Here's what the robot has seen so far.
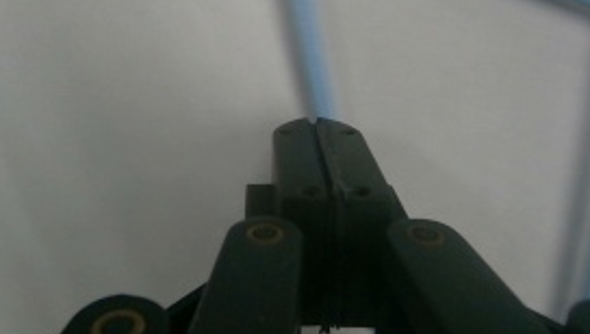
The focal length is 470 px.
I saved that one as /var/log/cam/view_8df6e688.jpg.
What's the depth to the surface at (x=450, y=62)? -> 119 millimeters.
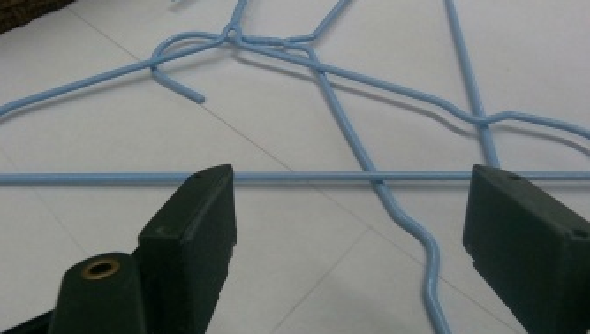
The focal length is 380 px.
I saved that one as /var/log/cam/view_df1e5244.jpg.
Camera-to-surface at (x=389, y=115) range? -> 209 millimeters.
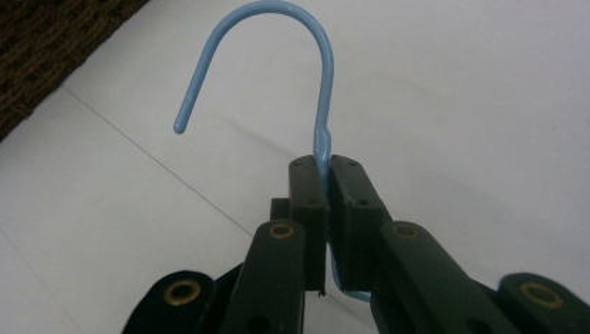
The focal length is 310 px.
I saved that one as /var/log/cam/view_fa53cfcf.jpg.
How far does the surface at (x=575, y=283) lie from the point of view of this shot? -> 132 millimeters.
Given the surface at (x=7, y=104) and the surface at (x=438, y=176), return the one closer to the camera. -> The surface at (x=438, y=176).
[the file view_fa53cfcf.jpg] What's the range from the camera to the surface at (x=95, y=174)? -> 195 millimeters.
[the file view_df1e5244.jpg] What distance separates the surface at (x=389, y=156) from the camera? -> 191 millimeters.
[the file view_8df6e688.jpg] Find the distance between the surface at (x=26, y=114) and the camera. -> 119 millimeters.
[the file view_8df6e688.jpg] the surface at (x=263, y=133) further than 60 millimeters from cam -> Yes.
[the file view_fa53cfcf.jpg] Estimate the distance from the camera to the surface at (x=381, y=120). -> 178 millimeters.
